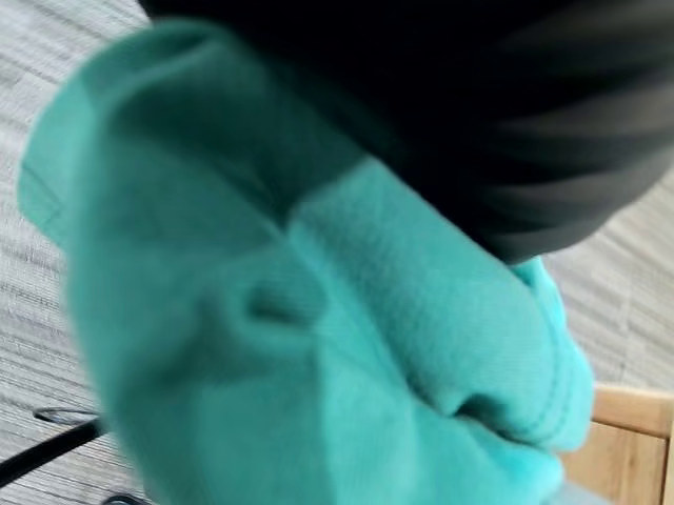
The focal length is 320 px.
Input: Where in the image can you see a teal cloth?
Output: (x=316, y=347)
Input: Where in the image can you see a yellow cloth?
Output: I can't tell, because I don't see any yellow cloth.
